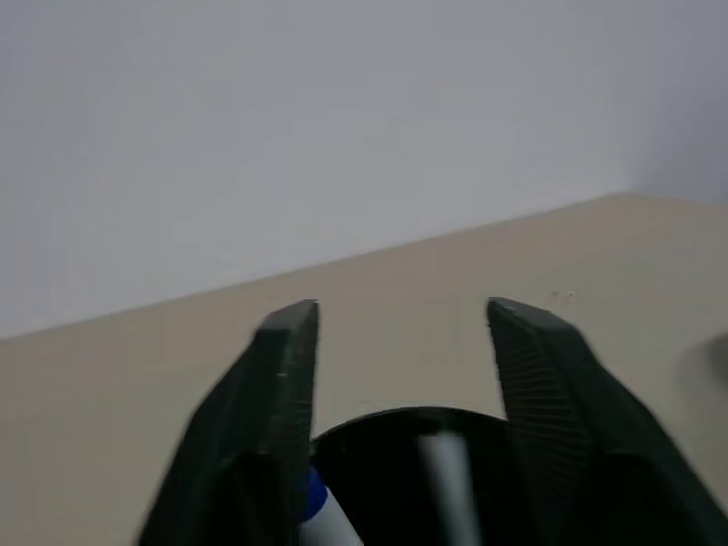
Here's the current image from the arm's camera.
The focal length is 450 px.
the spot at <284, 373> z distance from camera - 0.068 m
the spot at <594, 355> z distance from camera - 0.071 m
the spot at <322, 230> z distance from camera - 0.611 m
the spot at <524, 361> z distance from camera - 0.080 m
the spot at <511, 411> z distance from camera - 0.089 m
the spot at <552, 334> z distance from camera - 0.075 m
